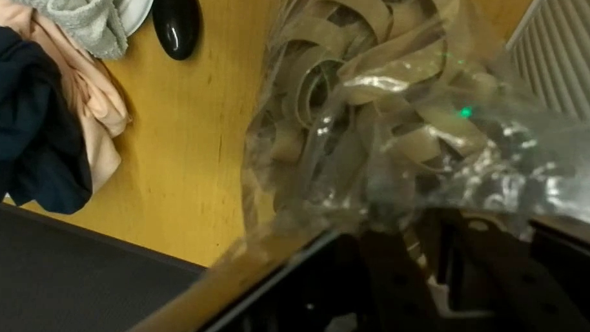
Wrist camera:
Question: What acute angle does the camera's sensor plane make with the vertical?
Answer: 49 deg

